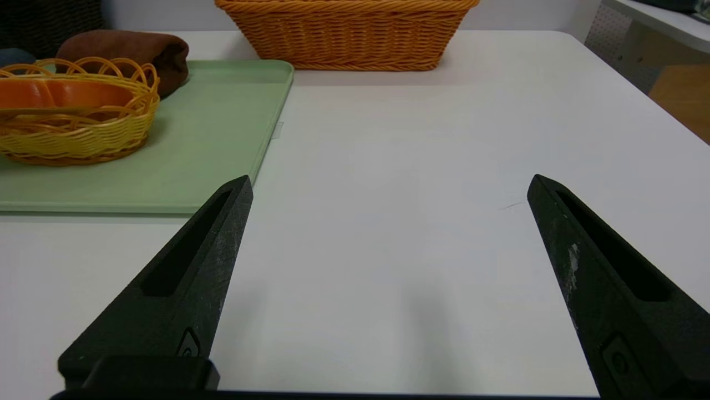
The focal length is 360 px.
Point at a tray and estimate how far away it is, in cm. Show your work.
Position in the image: (211, 138)
Endpoints: (37, 215), (289, 89)
Span in pixels = sqrt((289 - 37)^2 + (215 - 89)^2) = 282 px
Physical span ≈ 24.6 cm
Depth = focal length * physical span / span in pixels = 360 * 24.6 / 282 = 31.4 cm
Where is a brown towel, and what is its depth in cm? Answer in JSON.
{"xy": [121, 50], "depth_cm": 36.0}
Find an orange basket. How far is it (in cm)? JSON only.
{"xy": [346, 34], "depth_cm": 40.4}
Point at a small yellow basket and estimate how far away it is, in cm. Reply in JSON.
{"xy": [71, 134], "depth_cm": 26.9}
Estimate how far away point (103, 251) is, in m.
0.23
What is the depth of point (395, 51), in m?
0.42
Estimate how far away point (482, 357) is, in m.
0.18
